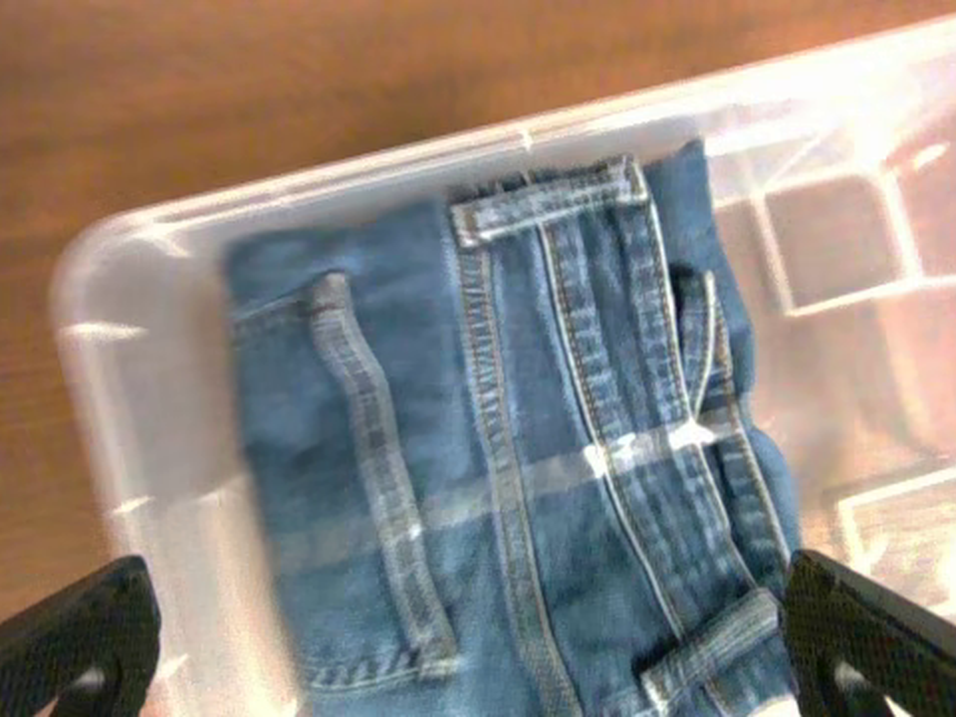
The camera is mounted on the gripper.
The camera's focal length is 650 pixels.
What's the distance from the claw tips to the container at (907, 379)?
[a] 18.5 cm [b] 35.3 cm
[b]
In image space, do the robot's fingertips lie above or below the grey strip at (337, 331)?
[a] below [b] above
[a]
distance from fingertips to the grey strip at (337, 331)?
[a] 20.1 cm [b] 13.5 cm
[b]
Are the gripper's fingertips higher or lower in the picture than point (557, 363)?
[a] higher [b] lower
[b]
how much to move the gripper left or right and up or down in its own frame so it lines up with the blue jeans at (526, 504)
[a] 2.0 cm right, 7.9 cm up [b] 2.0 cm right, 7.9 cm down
[b]
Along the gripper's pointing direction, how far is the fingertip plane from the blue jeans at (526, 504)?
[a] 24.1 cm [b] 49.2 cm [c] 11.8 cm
[c]
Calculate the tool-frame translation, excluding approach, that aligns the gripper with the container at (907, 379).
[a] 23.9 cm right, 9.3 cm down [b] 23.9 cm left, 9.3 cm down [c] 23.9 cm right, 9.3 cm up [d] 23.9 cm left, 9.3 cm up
[a]
